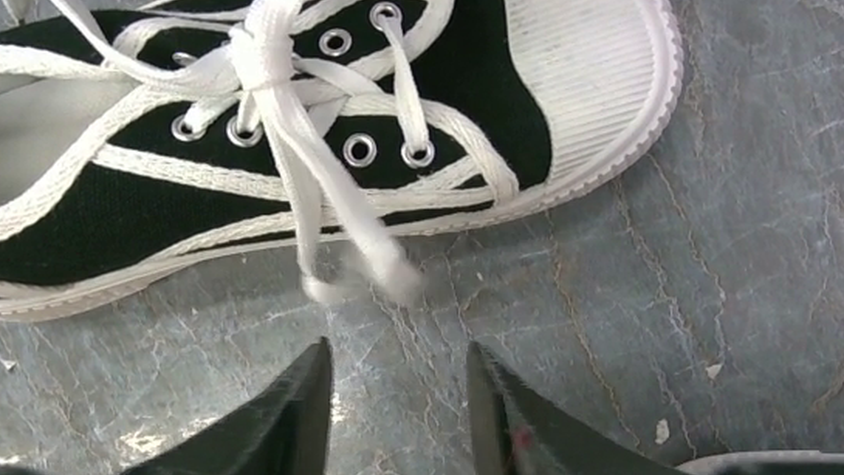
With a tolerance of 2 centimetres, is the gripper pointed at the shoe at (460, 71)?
no
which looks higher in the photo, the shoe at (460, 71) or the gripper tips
the shoe at (460, 71)
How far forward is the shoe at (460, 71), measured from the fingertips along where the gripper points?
roughly 2.7 inches
